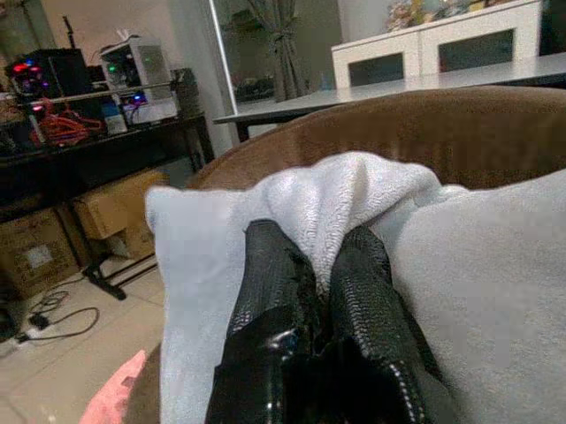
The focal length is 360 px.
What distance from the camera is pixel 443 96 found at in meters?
0.649

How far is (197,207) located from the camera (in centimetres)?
14.1

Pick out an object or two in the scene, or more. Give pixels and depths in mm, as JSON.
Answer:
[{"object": "pillow", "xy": [478, 291], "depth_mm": 72}]

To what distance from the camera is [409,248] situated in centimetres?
8.7

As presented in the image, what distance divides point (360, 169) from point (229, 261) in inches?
2.03

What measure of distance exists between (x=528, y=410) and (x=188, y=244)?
10.9cm

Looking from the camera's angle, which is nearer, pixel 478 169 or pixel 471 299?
pixel 471 299

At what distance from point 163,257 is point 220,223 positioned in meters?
0.033

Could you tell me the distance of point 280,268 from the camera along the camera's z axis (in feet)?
0.229

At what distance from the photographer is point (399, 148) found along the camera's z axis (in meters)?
0.661

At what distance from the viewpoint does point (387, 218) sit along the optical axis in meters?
0.093

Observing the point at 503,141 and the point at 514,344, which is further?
the point at 503,141

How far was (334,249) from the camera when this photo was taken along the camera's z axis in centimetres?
7.6

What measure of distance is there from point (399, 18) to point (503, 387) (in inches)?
71.14

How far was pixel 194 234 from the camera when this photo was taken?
136mm

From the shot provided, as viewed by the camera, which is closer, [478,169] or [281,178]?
[281,178]

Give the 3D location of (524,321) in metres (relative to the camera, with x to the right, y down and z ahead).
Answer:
(0.045, 0.021, 0.066)

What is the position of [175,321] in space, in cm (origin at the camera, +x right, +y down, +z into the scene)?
(-3.7, 3.9, 12.3)
